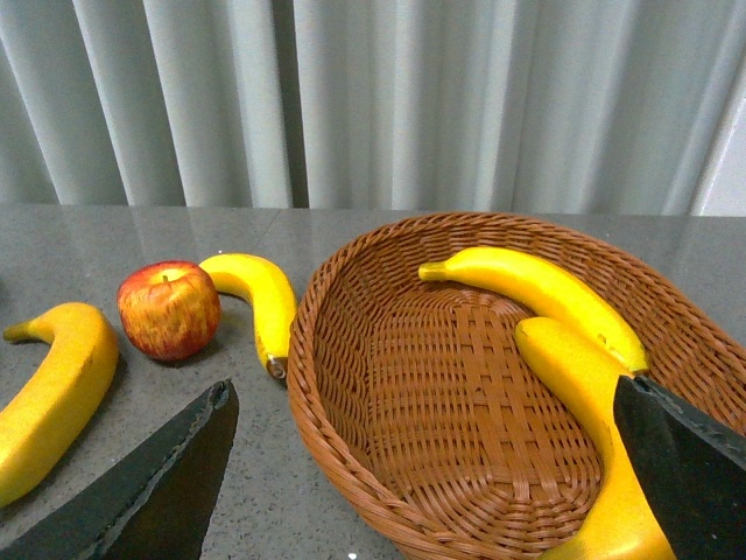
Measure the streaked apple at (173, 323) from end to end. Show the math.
True span ~ 7.6 cm
Edge pixels: (158, 262), (182, 358)
Span in the image = sqrt((182 - 158)**2 + (358 - 262)**2) = 99 px
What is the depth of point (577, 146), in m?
0.612
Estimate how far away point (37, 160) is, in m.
0.654
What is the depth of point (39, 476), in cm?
25.5
